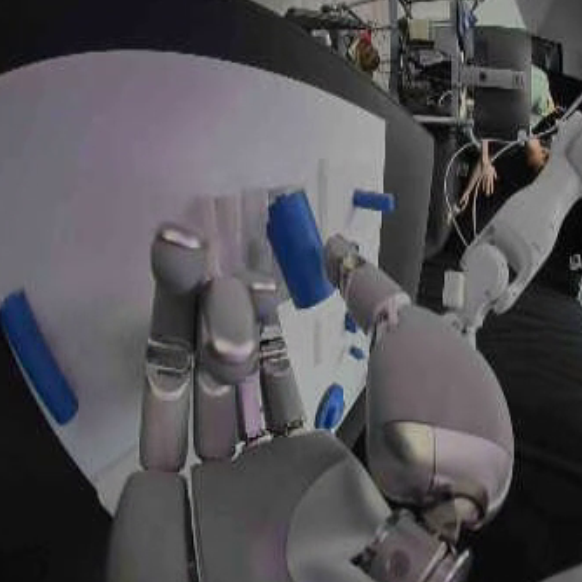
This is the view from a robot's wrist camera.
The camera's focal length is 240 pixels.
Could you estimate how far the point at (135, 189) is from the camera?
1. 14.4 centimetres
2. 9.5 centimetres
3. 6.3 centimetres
2.
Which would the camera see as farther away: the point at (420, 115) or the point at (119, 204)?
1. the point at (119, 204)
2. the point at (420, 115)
2.
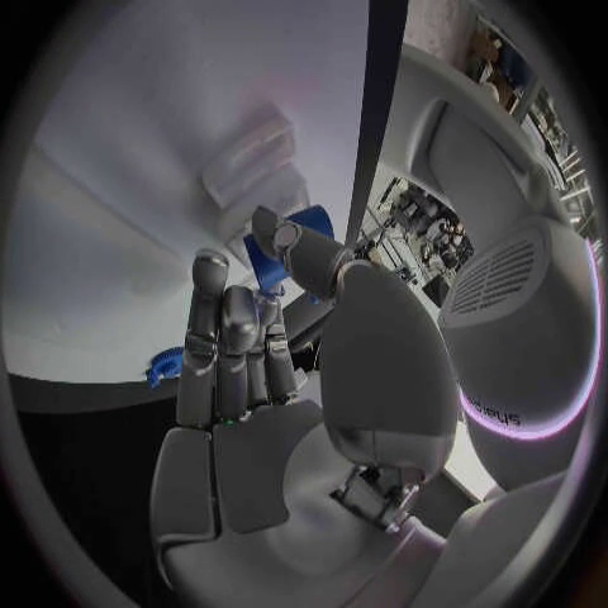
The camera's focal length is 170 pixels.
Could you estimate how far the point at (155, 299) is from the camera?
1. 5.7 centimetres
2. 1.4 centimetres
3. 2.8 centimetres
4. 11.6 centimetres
4.
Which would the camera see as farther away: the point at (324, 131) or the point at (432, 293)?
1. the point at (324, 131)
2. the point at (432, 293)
2.
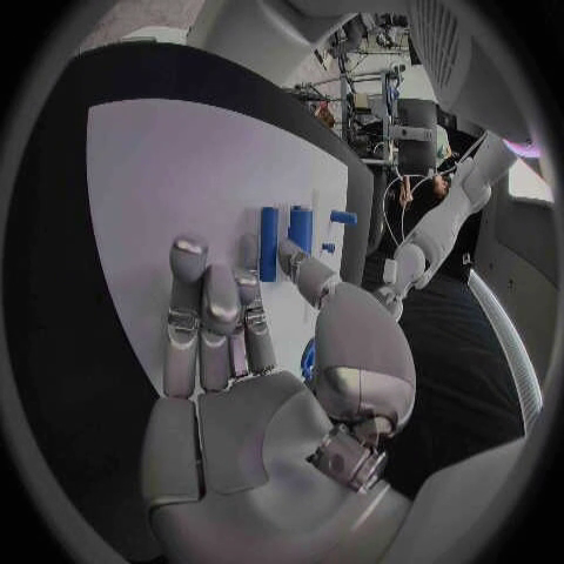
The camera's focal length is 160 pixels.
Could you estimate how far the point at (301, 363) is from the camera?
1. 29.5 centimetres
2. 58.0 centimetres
1.
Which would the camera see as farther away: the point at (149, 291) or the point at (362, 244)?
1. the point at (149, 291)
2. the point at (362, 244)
2.
